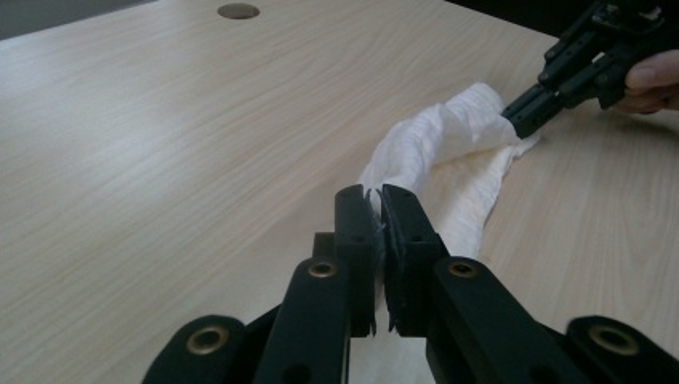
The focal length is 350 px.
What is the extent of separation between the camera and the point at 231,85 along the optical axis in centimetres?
30.4

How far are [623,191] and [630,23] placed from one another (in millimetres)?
121

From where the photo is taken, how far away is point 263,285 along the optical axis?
18.2cm

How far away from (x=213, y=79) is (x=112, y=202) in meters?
0.15

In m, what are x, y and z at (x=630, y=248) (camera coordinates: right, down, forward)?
(0.189, 0.037, 0.222)

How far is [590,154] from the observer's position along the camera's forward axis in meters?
0.29

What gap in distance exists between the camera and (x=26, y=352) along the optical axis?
0.496 feet

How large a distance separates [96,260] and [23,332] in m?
0.04

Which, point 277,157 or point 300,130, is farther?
point 300,130

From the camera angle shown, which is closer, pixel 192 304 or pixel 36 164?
pixel 192 304

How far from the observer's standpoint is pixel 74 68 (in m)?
0.30

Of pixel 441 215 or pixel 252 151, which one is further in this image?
pixel 252 151

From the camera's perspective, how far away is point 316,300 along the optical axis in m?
0.06

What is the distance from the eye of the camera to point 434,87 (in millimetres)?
336

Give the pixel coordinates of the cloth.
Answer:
[433, 160]

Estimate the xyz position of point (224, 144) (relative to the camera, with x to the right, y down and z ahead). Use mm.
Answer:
(-82, -34, 252)

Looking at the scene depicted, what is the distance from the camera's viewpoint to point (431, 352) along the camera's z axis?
76mm

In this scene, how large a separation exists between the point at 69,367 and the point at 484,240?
22.2cm
